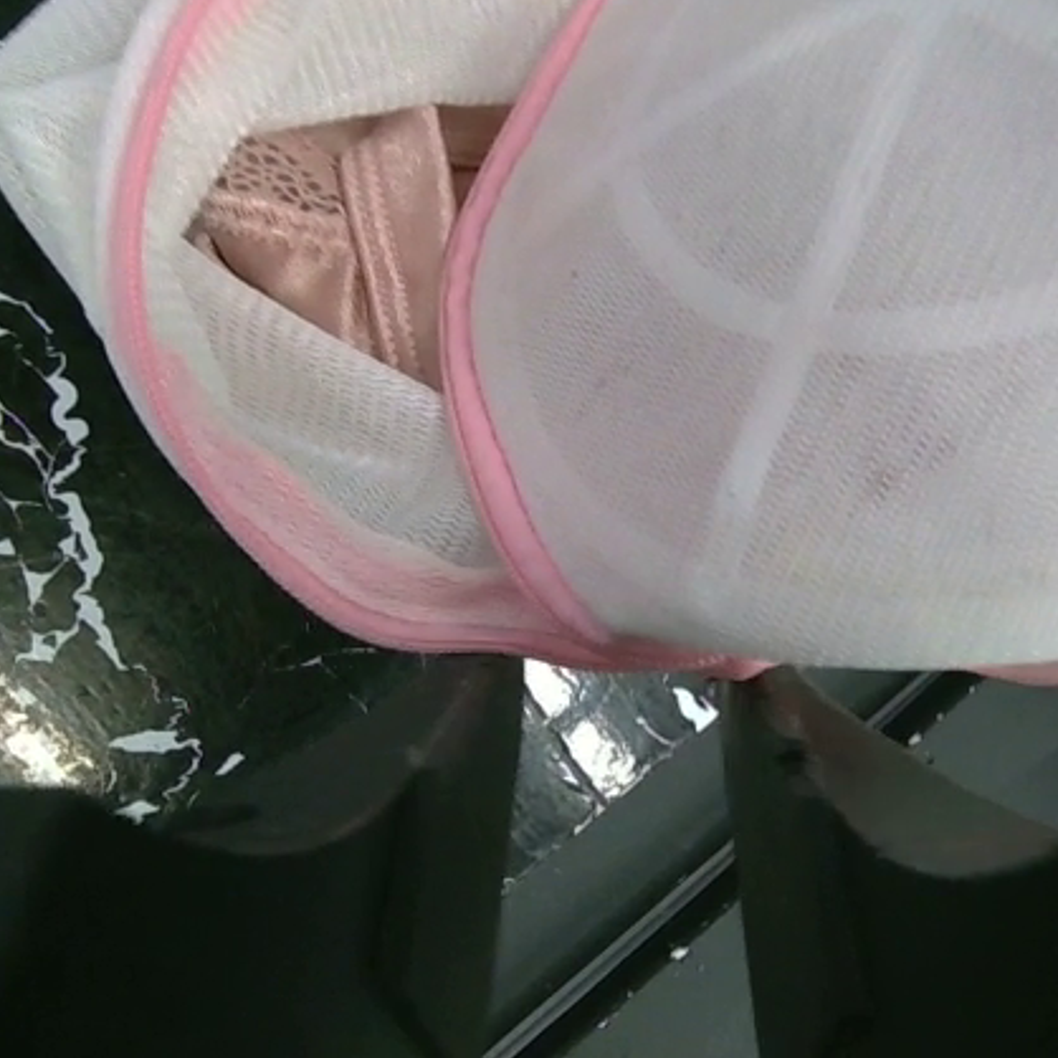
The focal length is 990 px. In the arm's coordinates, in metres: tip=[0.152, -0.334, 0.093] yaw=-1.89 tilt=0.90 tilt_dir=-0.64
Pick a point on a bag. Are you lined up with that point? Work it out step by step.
Bag: pixel (963, 335)
Where the gripper would land if lowered vertically: (491, 594)
Offset right in the image: about 0.010 m
Offset up in the image: about 0.039 m
Image right, in the arm's axes = (cos(yaw), sin(yaw)) = (cos(-1.89), sin(-1.89)) = (-0.314, -0.949)
Image up, in the arm's axes = (-sin(yaw), cos(yaw)) = (0.949, -0.314)
Move = offset right * image right + offset up * image up = 0.010 * (-0.314, -0.949) + 0.039 * (0.949, -0.314) = (0.034, -0.022) m
New position = tip + move = (0.152, -0.334) + (0.034, -0.022) = (0.186, -0.356) m
Length of the move = sqrt(0.034^2 + (-0.022)^2) = 0.040 m
Lined up (within 0.02 m)? 0.040 >= 0.02, so no
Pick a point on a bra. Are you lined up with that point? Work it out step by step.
Bra: pixel (365, 196)
Where the gripper would land if lowered vertically: (491, 594)
Offset right in the image: about -0.036 m
Offset up in the image: about 0.070 m
Image right, in the arm's axes = (cos(yaw), sin(yaw)) = (cos(-1.89), sin(-1.89)) = (-0.314, -0.949)
Image up, in the arm's axes = (-sin(yaw), cos(yaw)) = (0.949, -0.314)
Move = offset right * image right + offset up * image up = -0.036 * (-0.314, -0.949) + 0.070 * (0.949, -0.314) = (0.078, 0.012) m
New position = tip + move = (0.152, -0.334) + (0.078, 0.012) = (0.230, -0.322) m
Length of the move = sqrt(0.078^2 + 0.012^2) = 0.079 m
Lined up (within 0.02 m)? 0.079 >= 0.02, so no
